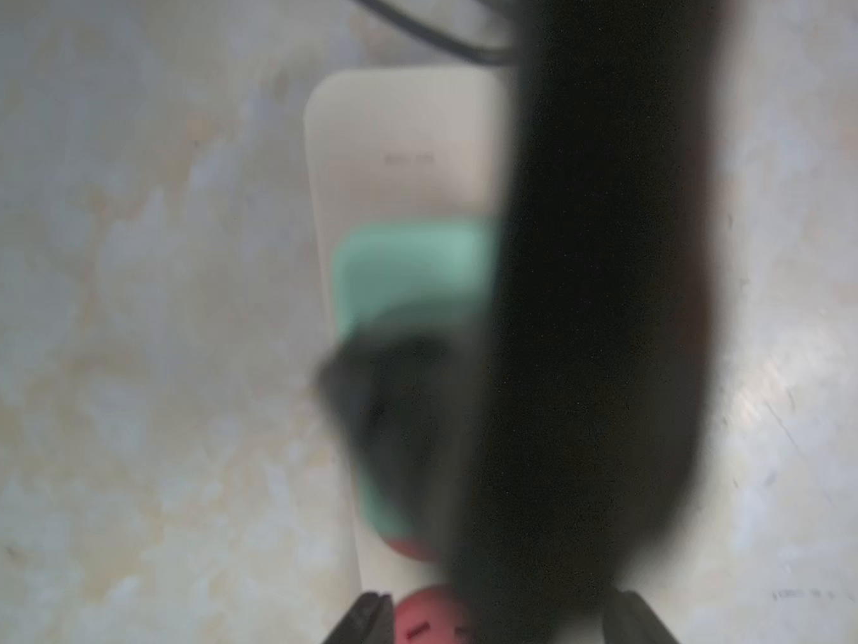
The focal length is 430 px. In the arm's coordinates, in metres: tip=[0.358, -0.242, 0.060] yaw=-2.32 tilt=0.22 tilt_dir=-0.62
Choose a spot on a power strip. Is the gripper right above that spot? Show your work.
Power strip: at (389, 154)
Where the gripper would land: (490, 486)
Gap right in the picture ≈ -0.027 m
Gap up in the picture ≈ 0.094 m
Picture right, in the arm's axes = (cos(yaw), sin(yaw)) = (cos(-2.32), sin(-2.32)) = (-0.681, -0.732)
Picture up, in the arm's axes = (-sin(yaw), cos(yaw)) = (0.732, -0.681)
Move = gap right * picture right + gap up * picture up = -0.027 * (-0.681, -0.732) + 0.094 * (0.732, -0.681) = (0.087, -0.044) m
Goal = tip + move = (0.358, -0.242) + (0.087, -0.044) = (0.445, -0.286) m
Distance to move = sqrt(0.087^2 + (-0.044)^2) = 0.097 m
Lined up (within 0.02 m)? 0.097 >= 0.02, so no
